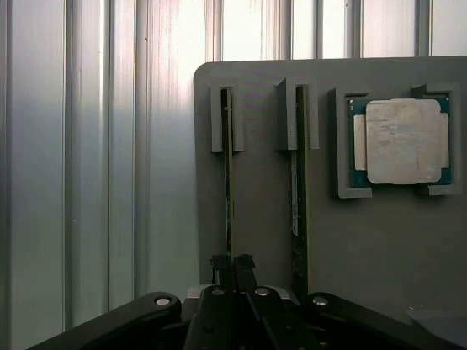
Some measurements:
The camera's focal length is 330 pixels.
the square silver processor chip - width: 43 mm.
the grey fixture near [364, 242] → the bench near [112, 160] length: 147 mm.
